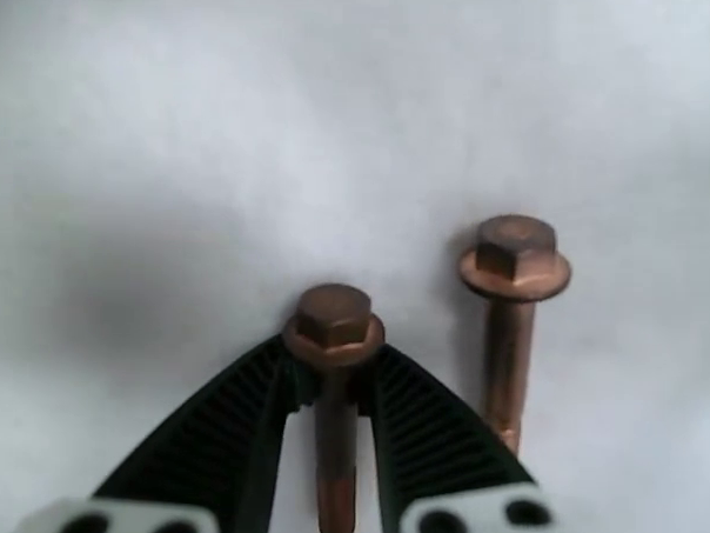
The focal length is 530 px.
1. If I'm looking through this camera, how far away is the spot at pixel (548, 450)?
15.7cm or so.
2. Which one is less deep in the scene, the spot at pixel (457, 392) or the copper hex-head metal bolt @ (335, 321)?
It's the copper hex-head metal bolt @ (335, 321).
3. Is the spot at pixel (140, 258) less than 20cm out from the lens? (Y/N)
Y
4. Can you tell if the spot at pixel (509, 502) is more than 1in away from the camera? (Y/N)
Y
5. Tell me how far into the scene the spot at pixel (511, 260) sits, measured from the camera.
About 11.7cm from the camera.
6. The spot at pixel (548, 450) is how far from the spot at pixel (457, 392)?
Somewhere around 3.4cm.
